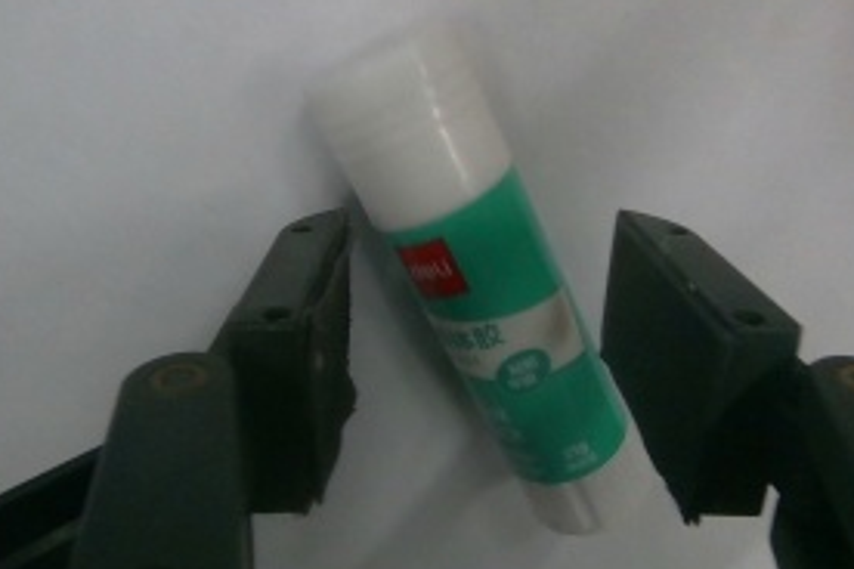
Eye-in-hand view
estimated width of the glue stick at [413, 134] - 1 inch
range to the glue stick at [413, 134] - 4 inches
